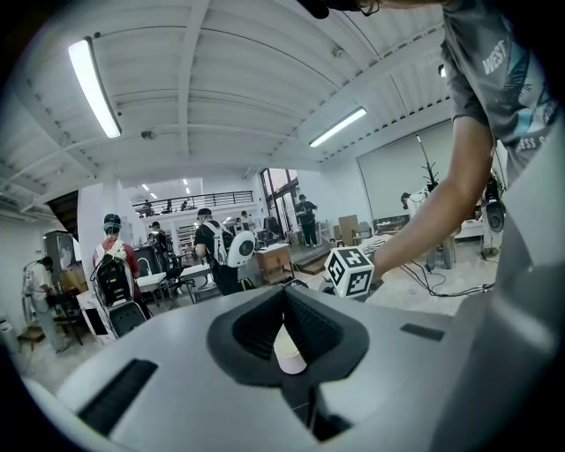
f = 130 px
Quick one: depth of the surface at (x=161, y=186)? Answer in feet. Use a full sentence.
Seen from the camera, the surface at (x=161, y=186) lies at a depth of 15.8 ft.
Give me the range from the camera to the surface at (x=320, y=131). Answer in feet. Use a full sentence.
In camera coordinates, the surface at (x=320, y=131) has a depth of 7.8 ft.
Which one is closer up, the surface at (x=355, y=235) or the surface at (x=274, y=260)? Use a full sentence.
Checking the surface at (x=355, y=235) against the surface at (x=274, y=260), the one with less depth is the surface at (x=274, y=260).
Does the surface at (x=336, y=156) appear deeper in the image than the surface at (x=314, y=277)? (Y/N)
Y
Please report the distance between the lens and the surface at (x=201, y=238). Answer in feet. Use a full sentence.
From the lens, the surface at (x=201, y=238) is about 4.5 ft away.
